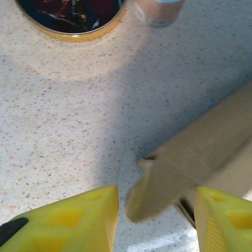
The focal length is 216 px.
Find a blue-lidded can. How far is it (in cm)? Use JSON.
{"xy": [161, 3], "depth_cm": 26.8}
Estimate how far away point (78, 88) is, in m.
0.296
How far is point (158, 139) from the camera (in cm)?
30.5
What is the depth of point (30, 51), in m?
0.291
